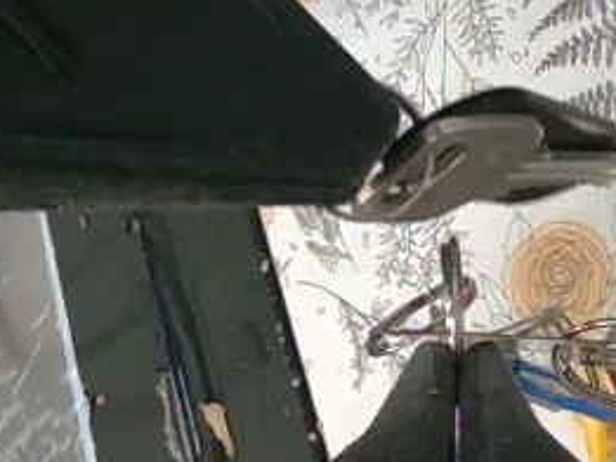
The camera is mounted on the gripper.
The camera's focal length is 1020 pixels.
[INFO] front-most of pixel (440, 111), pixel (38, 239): pixel (440, 111)
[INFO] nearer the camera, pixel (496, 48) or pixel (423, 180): pixel (423, 180)
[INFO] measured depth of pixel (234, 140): 112 millimeters
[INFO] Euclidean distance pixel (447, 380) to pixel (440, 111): 33 millimeters
